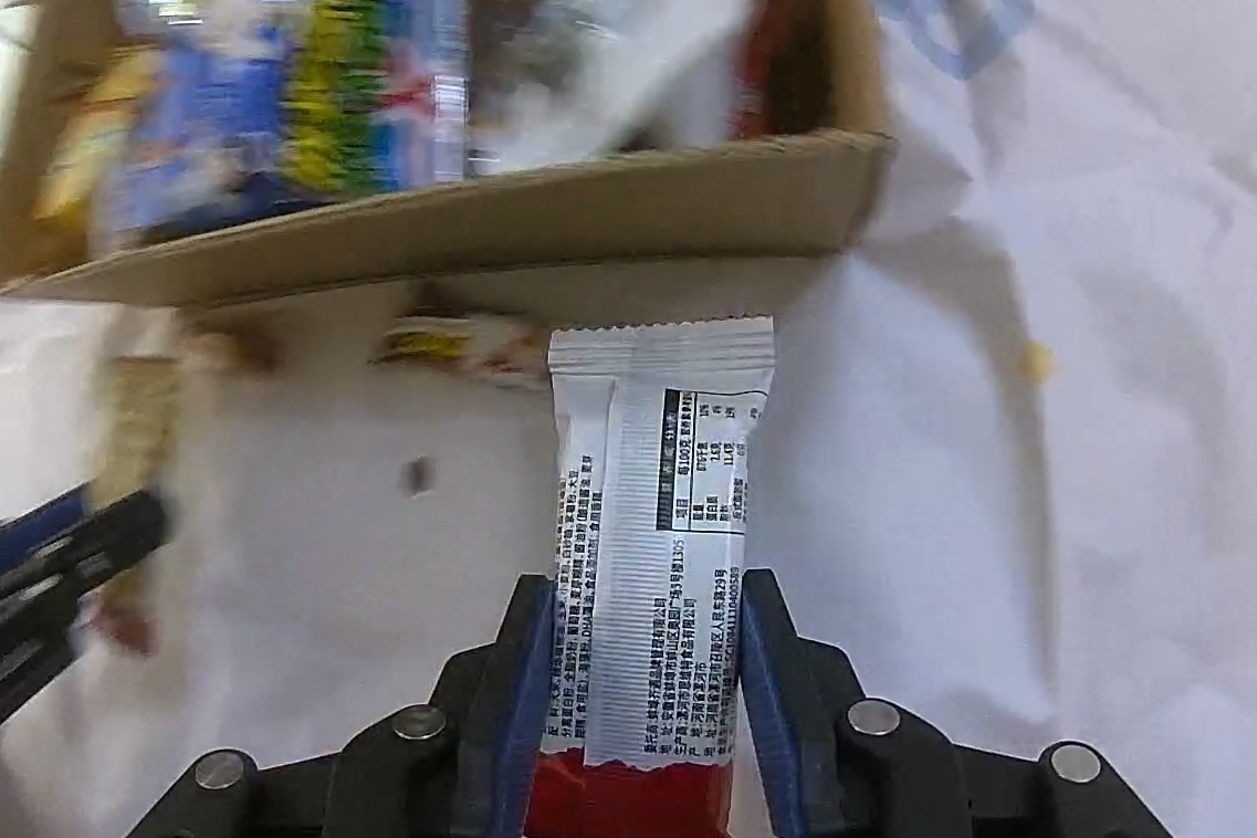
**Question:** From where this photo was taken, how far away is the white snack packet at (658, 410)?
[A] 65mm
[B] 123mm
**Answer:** B

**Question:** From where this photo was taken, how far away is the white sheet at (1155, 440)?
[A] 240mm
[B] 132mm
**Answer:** B

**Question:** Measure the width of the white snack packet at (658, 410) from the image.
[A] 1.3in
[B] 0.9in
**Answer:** A

